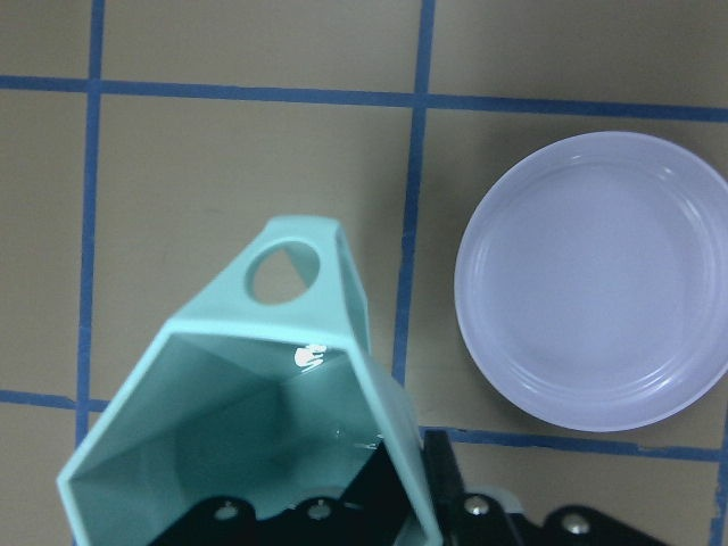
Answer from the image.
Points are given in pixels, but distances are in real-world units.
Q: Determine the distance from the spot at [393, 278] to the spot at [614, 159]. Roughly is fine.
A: The distance separating the spot at [393, 278] and the spot at [614, 159] is roughly 17 centimetres.
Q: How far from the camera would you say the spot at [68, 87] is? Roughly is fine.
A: The distance from the camera to the spot at [68, 87] is 39 centimetres.
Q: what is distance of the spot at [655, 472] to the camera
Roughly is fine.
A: The spot at [655, 472] sits 39 centimetres from the camera.
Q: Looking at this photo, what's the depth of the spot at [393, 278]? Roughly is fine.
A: Along the camera's viewing axis, the spot at [393, 278] is 39 centimetres out.
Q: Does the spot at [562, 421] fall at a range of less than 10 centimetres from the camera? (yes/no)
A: no
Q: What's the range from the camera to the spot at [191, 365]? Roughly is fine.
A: Measured from the camera, the spot at [191, 365] is 17 centimetres away.
